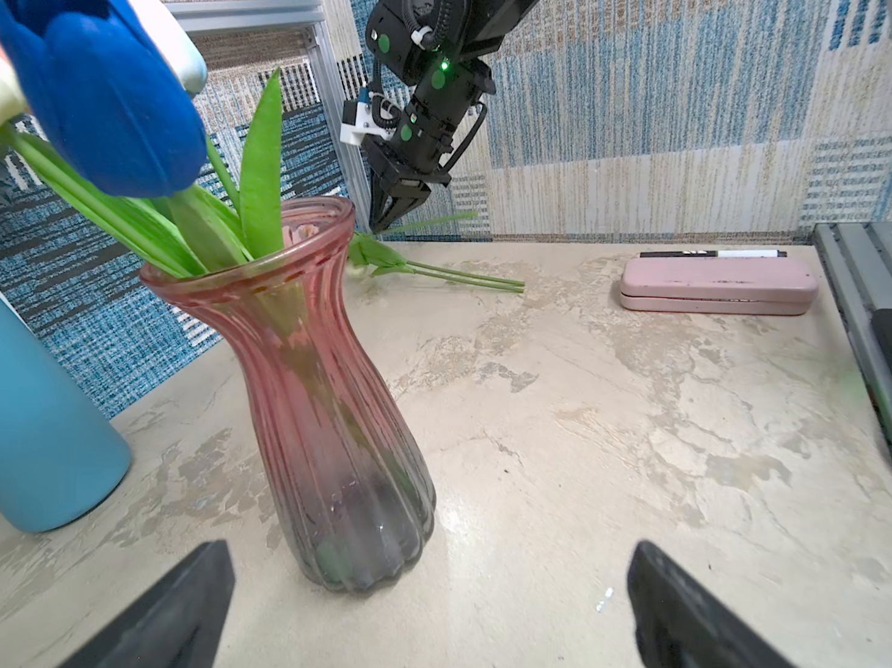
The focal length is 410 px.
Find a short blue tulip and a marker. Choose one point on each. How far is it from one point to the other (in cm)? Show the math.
Short blue tulip: at (112, 107), depth ≈ 9.0 cm
Marker: at (755, 252), depth ≈ 45.2 cm
Difference in the image plane ≈ 43.5 cm
Depth difference = 45.2 - 9.0 = 36.2 cm
Straight-line distance = √(difference in the image plane² + depth difference²) = √(43.5² + 36.2²) = 56.6 cm
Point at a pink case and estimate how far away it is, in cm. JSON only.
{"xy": [662, 285], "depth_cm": 43.7}
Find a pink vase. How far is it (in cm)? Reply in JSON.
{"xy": [352, 490], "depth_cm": 23.2}
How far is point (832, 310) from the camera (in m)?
0.389
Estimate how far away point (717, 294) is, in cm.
41.4
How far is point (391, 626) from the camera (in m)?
0.248
